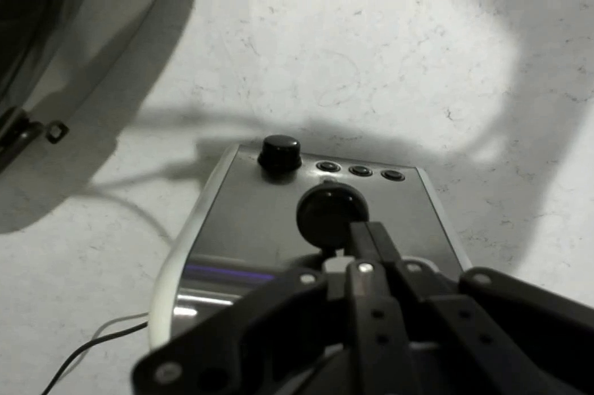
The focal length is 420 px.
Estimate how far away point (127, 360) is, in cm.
46.6
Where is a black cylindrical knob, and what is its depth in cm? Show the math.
Position in the image: (280, 153)
Edge pixels: (259, 154), (300, 154)
Apparent size = 300 - 259 = 41 px
Actual size ≈ 2.7 cm
Distance = focal length * actual size / apparent size = 420 * 2.7 / 41 = 27.7 cm
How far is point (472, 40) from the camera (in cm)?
28.1
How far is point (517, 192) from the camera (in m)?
0.33
